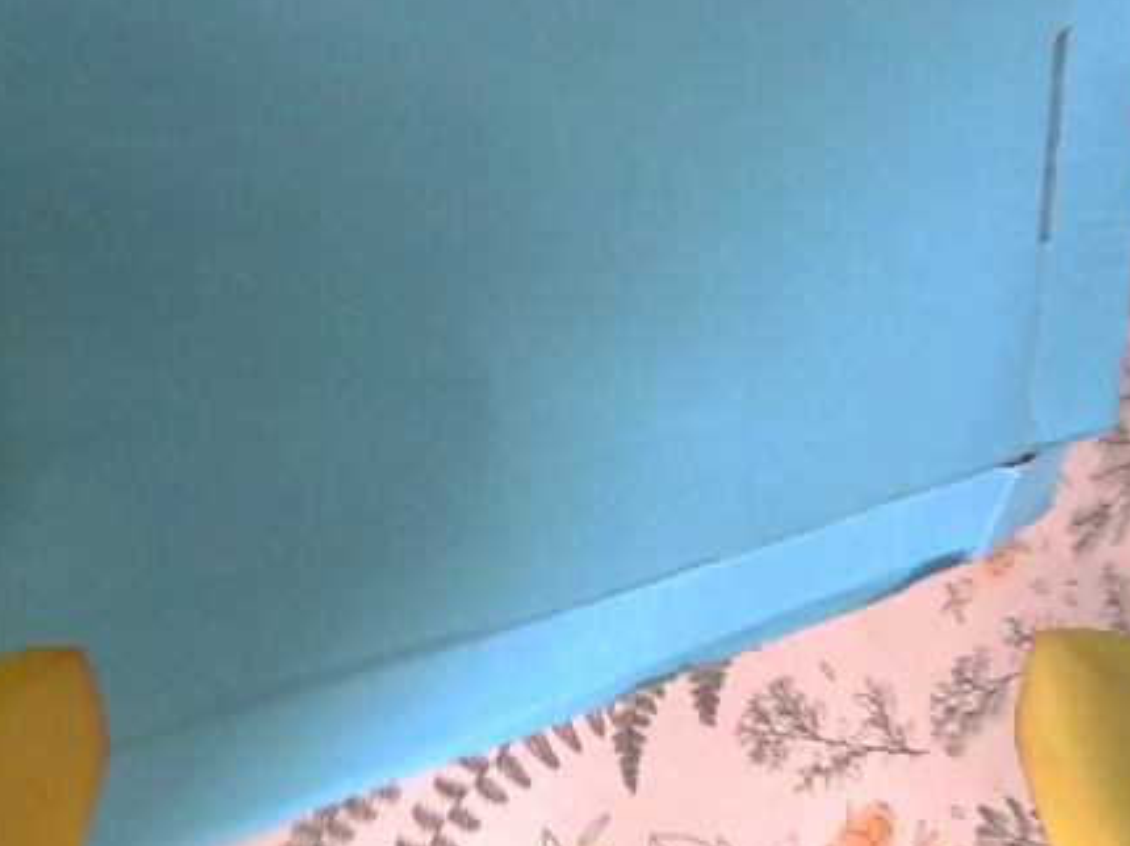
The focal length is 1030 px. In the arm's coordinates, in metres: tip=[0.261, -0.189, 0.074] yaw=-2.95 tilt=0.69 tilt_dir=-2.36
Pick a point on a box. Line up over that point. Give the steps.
Box: at (427, 158)
Going straight down, the gripper lands at: (322, 541)
Error right in the picture ≈ 0.016 m
Error up in the picture ≈ 0.052 m
Picture right, in the arm's axes = (cos(yaw), sin(yaw)) = (cos(-2.95), sin(-2.95)) = (-0.982, -0.190)
Picture up, in the arm's axes = (-sin(yaw), cos(yaw)) = (0.190, -0.982)
Move = error right × picture right + error up × picture up = 0.016 × (-0.982, -0.190) + 0.052 × (0.190, -0.982) = (-0.006, -0.054) m
New position = tip + move = (0.261, -0.189) + (-0.006, -0.054) = (0.255, -0.243) m
Distance to move = √((-0.006)² + (-0.054)²) = 0.054 m
Lined up already (within 0.02 m)? 0.054 ≥ 0.02, so no
